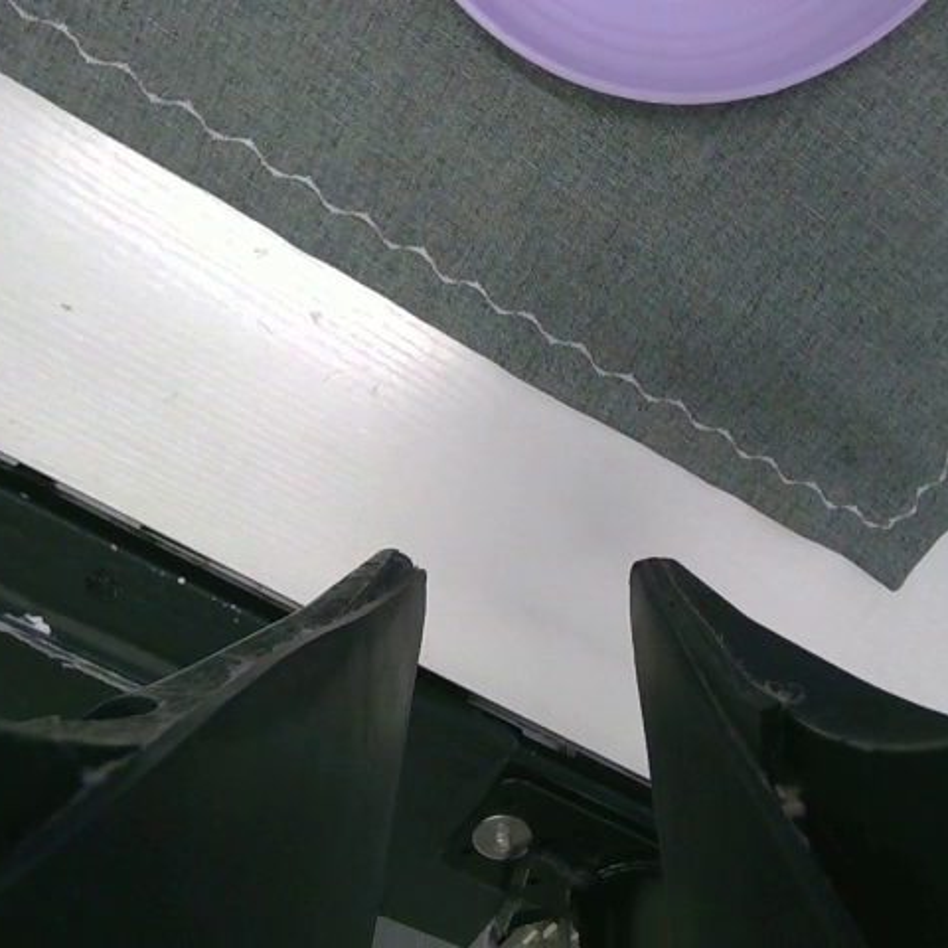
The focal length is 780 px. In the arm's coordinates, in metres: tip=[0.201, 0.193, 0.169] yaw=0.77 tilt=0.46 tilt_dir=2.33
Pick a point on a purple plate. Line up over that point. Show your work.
Purple plate: pixel (652, 50)
Going straight down, the gripper lands at: (528, 356)
Error right in the picture ~ 0.039 m
Error up in the picture ~ 0.102 m
Picture right, in the arm's axes = (cos(yaw), sin(yaw)) = (cos(0.77), sin(0.77)) = (0.718, 0.696)
Picture up, in the arm's axes = (-sin(yaw), cos(yaw)) = (-0.696, 0.718)
Move = error right * picture right + error up * picture up = 0.039 * (0.718, 0.696) + 0.102 * (-0.696, 0.718) = (-0.043, 0.100) m
Target = tip + move = (0.201, 0.193) + (-0.043, 0.100) = (0.158, 0.293) m
Length of the move = sqrt((-0.043)**2 + 0.100**2) = 0.109 m
Lined up to begin with (within 0.02 m)? 0.109 >= 0.02, so no
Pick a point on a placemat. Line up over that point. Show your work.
Placemat: pixel (838, 291)
Going straight down, the gripper lands at: (528, 356)
Error right in the picture ~ 0.114 m
Error up in the picture ~ 0.024 m
Picture right, in the arm's axes = (cos(yaw), sin(yaw)) = (cos(0.77), sin(0.77)) = (0.718, 0.696)
Picture up, in the arm's axes = (-sin(yaw), cos(yaw)) = (-0.696, 0.718)
Move = error right * picture right + error up * picture up = 0.114 * (0.718, 0.696) + 0.024 * (-0.696, 0.718) = (0.065, 0.097) m
Target = tip + move = (0.201, 0.193) + (0.065, 0.097) = (0.266, 0.290) m
Length of the move = sqrt(0.065**2 + 0.097**2) = 0.117 m
Lined up to begin with (within 0.02 m)? 0.117 >= 0.02, so no
